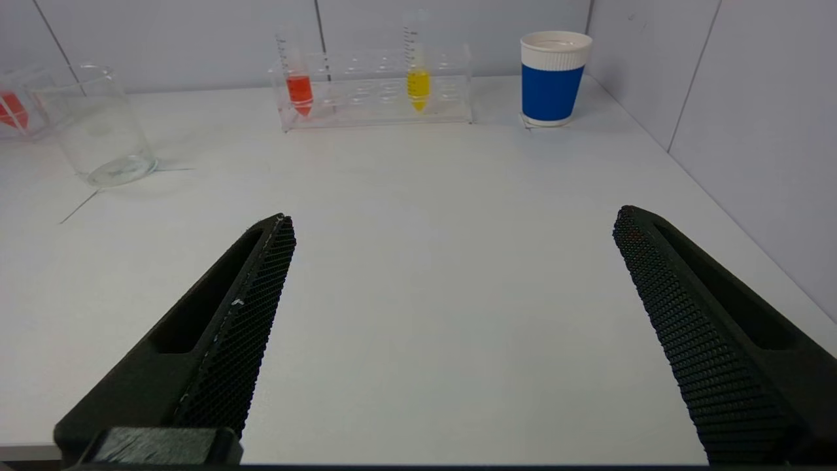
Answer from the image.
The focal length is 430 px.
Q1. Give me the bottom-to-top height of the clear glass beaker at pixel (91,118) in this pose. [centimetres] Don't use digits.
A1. ten centimetres

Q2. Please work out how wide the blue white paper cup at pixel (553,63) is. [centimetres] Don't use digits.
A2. six centimetres

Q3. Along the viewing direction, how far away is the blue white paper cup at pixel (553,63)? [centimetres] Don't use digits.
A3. forty-five centimetres

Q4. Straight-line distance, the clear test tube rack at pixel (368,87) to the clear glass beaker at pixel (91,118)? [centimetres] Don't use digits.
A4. thirty-five centimetres

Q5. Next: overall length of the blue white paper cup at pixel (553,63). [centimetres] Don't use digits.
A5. eleven centimetres

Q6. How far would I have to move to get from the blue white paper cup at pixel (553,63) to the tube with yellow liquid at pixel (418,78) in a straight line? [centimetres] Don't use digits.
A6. fifteen centimetres

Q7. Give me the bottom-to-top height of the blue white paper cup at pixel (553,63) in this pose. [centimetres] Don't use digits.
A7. nine centimetres

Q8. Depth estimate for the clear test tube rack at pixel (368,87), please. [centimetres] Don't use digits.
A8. sixty-three centimetres

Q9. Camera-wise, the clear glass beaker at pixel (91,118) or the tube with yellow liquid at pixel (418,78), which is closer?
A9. the clear glass beaker

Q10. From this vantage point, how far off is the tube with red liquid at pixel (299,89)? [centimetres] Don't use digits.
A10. fifty-one centimetres

